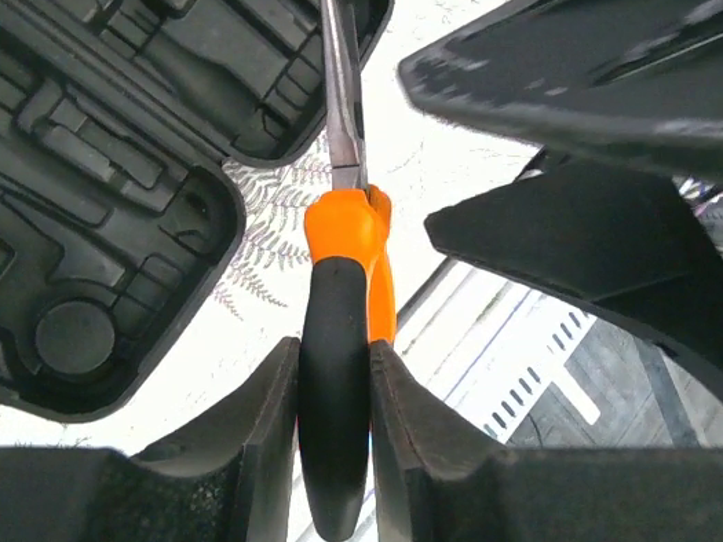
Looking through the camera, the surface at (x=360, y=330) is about 0.133 m away.
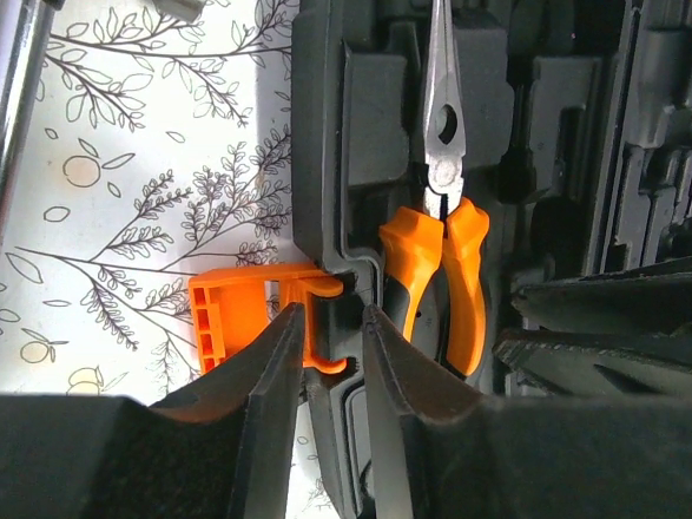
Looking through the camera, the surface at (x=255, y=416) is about 0.064 m away.
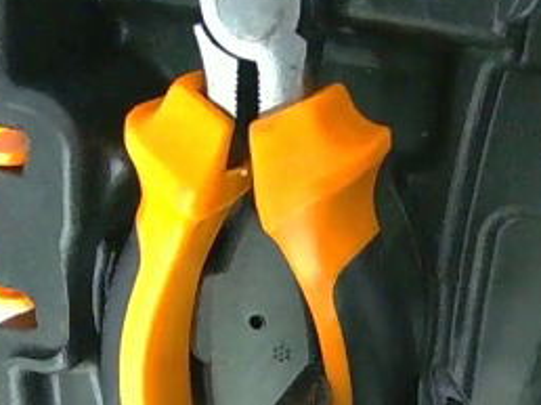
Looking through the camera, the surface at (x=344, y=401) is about 0.131 m away.
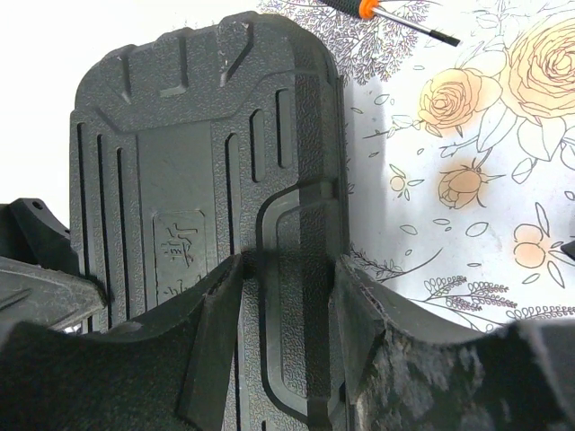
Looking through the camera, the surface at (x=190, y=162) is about 0.160 m away.
